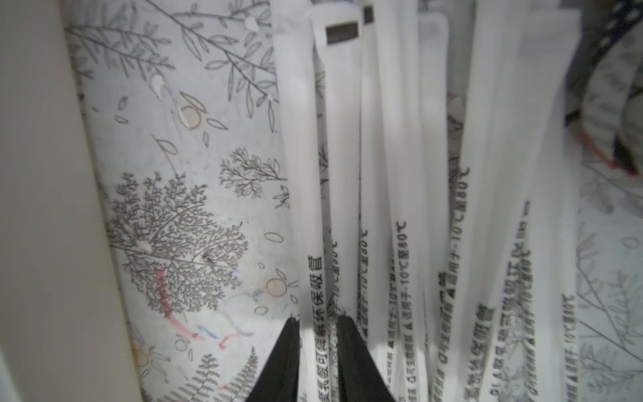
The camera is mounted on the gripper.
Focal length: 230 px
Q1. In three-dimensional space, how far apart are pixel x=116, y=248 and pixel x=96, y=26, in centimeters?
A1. Approximately 7.7 cm.

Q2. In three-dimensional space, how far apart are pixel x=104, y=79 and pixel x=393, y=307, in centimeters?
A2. Approximately 13.3 cm.

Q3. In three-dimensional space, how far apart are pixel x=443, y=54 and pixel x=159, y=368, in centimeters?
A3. Approximately 17.2 cm.

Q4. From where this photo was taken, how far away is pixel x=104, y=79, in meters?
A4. Its depth is about 0.079 m.

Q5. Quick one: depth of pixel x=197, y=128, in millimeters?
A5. It's 83 mm away.

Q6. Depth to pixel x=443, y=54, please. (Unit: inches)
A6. About 2.6 in.

